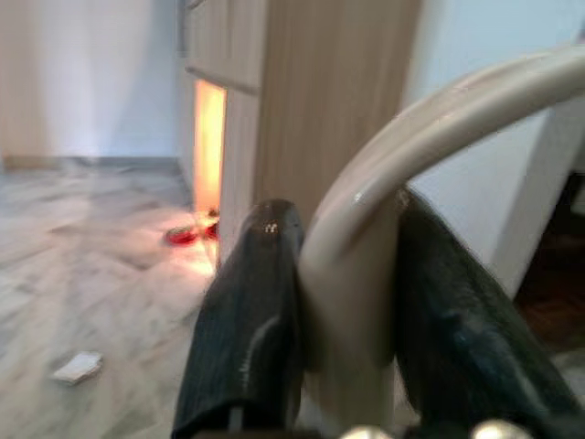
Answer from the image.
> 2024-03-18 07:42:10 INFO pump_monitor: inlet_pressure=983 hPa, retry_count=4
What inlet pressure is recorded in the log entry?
The recorded inlet pressure is 983 hPa.
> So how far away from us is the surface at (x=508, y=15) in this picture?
In this image, the depth of the surface at (x=508, y=15) is roughly 823 millimetres.
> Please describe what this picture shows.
Two dark gripper jaws hold a curved, cream-coloured handle in a room with a marble-patterned floor, a pale wooden cabinet and a small red object near a glowing opening.
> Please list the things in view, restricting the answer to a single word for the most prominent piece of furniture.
Cabinet
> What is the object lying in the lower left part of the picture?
A small, flat white item
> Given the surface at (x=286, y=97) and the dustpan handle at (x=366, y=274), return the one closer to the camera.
Out of the surface at (x=286, y=97) and the dustpan handle at (x=366, y=274), closest to the camera is the dustpan handle at (x=366, y=274).
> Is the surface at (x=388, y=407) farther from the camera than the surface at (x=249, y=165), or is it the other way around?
When the surface at (x=388, y=407) and the surface at (x=249, y=165) are compared by camera distance, the farther is the surface at (x=249, y=165).
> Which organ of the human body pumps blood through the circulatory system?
The heart pumps blood through the circulatory system.
